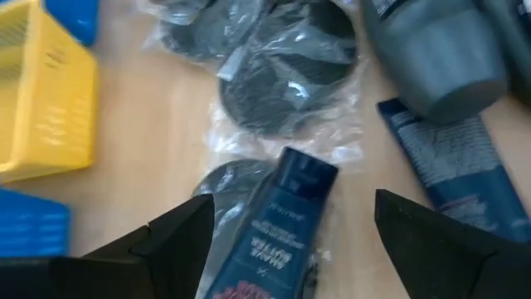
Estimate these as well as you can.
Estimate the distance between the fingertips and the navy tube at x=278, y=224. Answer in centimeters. 2.8
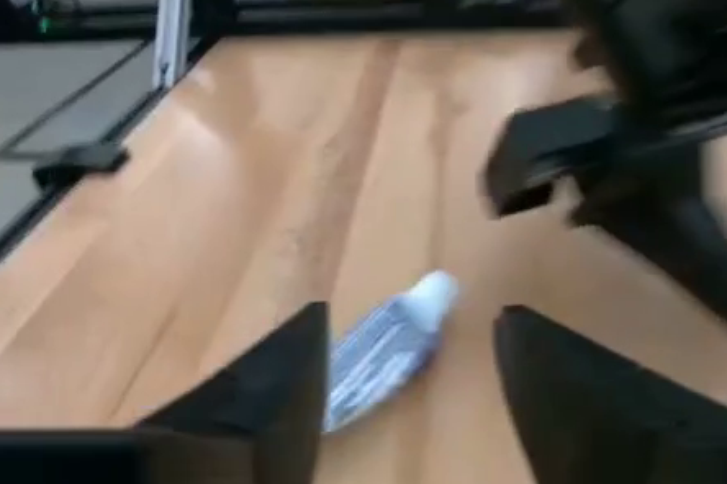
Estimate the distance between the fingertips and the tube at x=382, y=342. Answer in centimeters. 9.1
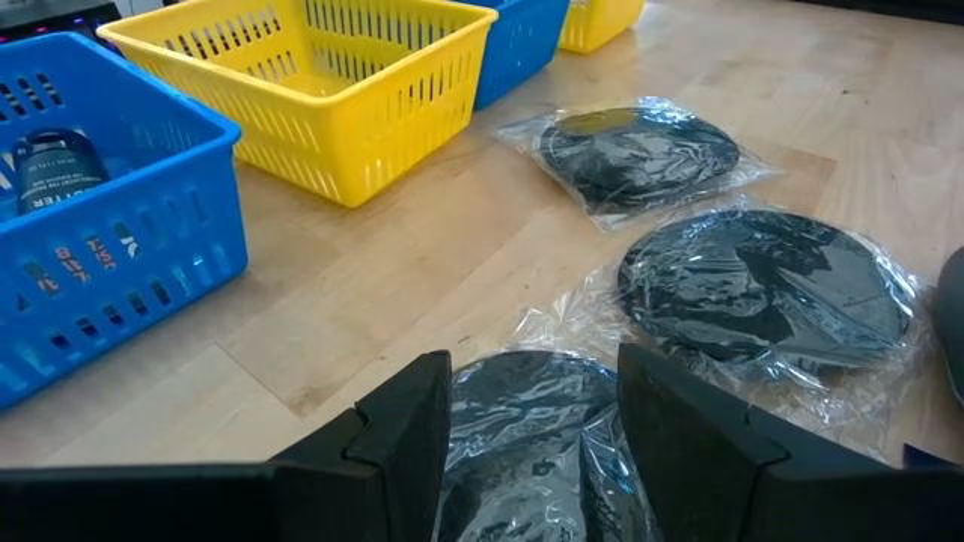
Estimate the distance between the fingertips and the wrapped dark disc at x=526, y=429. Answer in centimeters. 3.0
